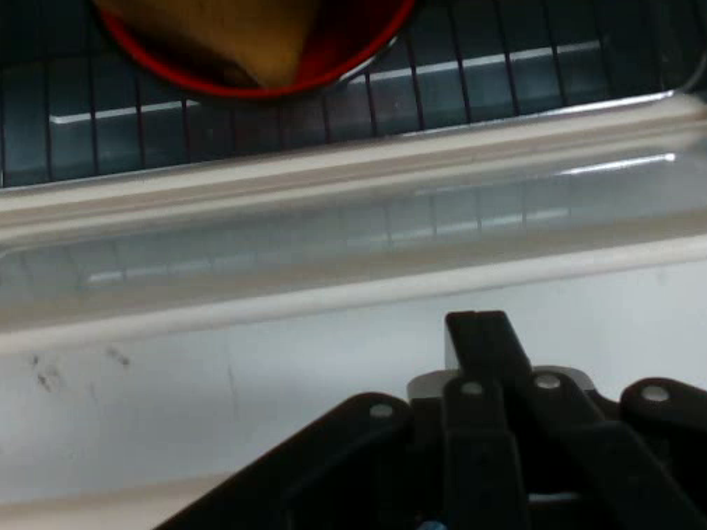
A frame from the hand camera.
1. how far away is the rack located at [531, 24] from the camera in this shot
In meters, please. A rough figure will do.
Approximately 0.46 meters
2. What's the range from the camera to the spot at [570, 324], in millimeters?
Approximately 408 millimeters
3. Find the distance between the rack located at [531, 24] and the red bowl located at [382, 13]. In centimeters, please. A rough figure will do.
Approximately 8 centimeters
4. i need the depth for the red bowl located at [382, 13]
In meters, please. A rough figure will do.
Approximately 0.44 meters
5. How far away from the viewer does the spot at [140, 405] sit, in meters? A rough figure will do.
Approximately 0.41 meters
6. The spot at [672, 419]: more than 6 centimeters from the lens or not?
Yes
